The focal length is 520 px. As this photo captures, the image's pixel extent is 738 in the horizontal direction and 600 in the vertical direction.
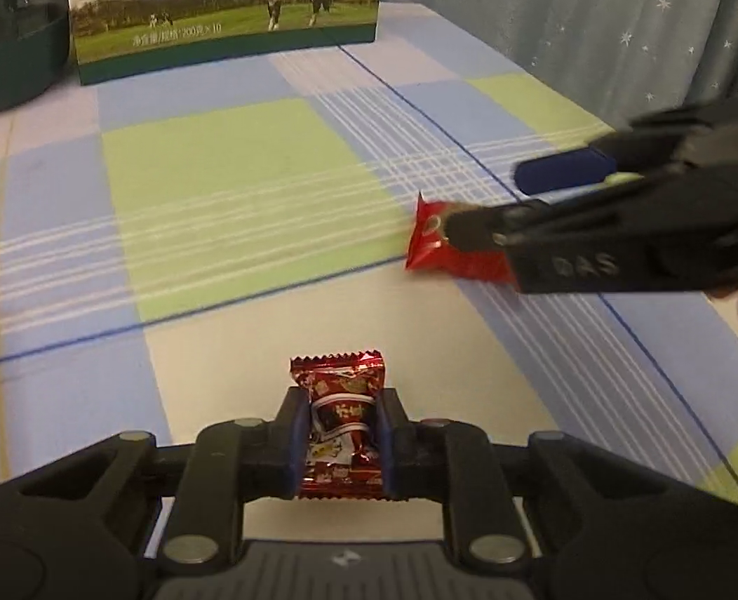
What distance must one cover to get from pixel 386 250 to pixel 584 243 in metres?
0.129

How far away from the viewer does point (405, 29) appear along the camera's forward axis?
49.0cm

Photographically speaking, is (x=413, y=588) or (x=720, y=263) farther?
(x=720, y=263)

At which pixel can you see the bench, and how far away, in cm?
[219, 194], 27.8 cm

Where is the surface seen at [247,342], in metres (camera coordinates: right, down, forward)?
(-0.051, 0.018, 0.216)

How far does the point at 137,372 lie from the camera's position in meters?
0.198

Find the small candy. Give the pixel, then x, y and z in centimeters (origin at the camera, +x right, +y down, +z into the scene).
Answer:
(341, 432), at (-0.7, 3.8, 14.6)

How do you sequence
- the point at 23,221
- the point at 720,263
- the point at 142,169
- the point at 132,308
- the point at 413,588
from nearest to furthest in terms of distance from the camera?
the point at 413,588, the point at 720,263, the point at 132,308, the point at 23,221, the point at 142,169

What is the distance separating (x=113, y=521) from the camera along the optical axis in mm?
68

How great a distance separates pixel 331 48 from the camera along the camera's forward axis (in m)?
0.431

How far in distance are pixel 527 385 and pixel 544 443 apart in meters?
0.131

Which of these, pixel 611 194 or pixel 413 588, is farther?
pixel 611 194

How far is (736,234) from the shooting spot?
0.118 m

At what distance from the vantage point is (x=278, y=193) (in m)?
0.283

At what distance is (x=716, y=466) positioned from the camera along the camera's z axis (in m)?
0.197

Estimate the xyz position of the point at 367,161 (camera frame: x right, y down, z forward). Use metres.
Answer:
(0.000, -0.084, 0.313)

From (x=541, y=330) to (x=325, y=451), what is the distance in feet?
0.454

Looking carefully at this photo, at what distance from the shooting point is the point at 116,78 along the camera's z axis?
36.1cm

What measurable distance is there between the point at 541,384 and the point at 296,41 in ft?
1.171
